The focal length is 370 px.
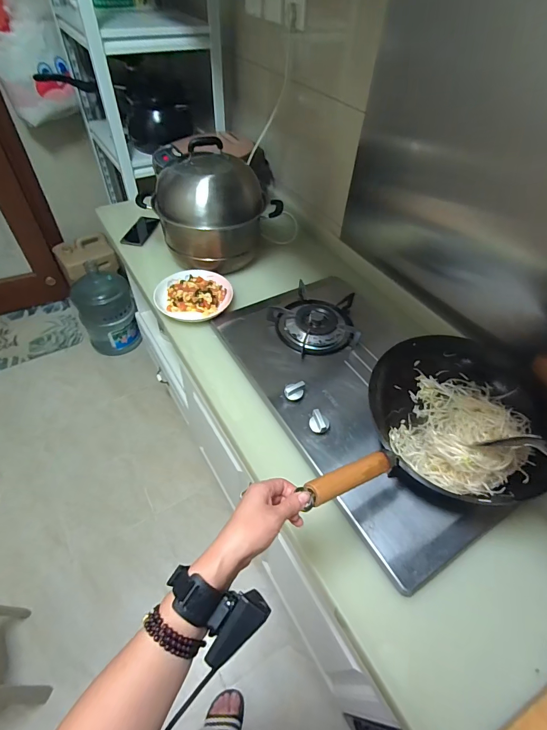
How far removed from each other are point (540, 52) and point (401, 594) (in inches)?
40.31

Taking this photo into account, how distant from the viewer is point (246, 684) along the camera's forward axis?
1107 mm

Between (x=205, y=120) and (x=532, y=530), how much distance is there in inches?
72.81

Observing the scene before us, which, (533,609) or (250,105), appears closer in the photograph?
(533,609)

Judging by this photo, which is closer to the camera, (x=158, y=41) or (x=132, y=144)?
(x=158, y=41)

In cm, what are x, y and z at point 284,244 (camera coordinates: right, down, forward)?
(3.8, -40.4, 122.9)

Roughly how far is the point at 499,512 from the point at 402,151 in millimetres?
846

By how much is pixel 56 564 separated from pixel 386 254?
1.500 m

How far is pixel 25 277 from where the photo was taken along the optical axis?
2046mm

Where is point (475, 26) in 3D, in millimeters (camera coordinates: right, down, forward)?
(403, -676, 732)

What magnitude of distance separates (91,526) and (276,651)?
31.09 inches

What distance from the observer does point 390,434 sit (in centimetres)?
65.6

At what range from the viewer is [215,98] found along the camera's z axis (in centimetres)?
127.3

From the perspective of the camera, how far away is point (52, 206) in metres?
1.846

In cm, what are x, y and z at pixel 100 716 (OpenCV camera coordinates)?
(-14.3, 29.1, 30.4)

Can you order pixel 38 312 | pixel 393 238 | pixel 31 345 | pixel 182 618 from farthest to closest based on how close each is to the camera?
pixel 38 312 > pixel 31 345 > pixel 393 238 > pixel 182 618

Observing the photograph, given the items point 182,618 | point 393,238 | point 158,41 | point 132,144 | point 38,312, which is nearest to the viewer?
point 182,618

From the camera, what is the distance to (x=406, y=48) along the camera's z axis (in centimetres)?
79.8

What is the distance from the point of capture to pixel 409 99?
0.854 m

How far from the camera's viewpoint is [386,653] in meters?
0.540

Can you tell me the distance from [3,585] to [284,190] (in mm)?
1647

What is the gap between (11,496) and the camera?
1472 mm
